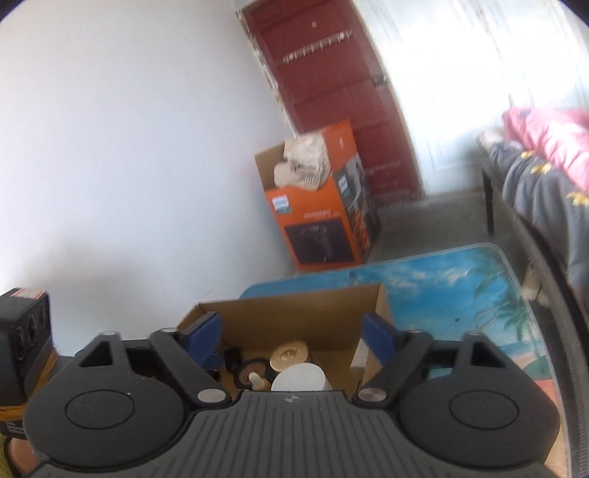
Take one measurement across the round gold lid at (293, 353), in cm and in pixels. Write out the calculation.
Physical span ≈ 5.5 cm
Edges: (269, 363), (308, 347)
Apparent span = √((308 − 269)² + (363 − 347)²) = 42 px
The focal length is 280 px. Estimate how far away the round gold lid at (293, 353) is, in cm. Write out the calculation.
Distance = focal length × physical span ÷ apparent span = 280 × 5.5 ÷ 42 = 36.7 cm
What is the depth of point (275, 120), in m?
1.761
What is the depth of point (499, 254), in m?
0.386
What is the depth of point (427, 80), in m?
1.354
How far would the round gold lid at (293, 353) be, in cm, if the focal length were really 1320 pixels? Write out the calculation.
Distance = focal length × physical span ÷ apparent span = 1320 × 5.5 ÷ 42 = 172.9 cm
